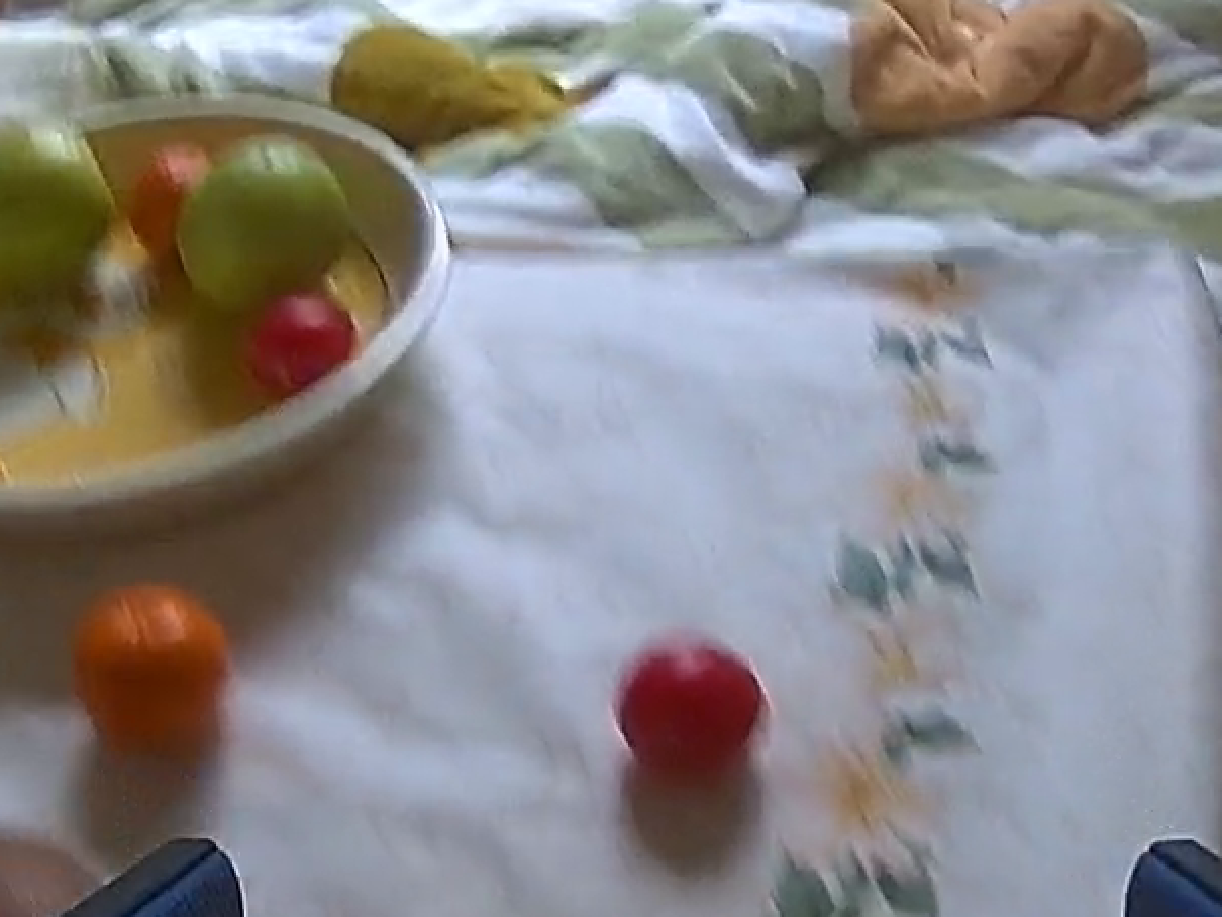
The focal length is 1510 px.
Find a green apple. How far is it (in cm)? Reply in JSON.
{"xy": [265, 223], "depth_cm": 40.9}
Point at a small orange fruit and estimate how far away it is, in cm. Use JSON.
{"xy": [152, 651], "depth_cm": 31.5}
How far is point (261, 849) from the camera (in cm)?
31.0
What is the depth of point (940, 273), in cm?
46.8
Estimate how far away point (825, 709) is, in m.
0.343
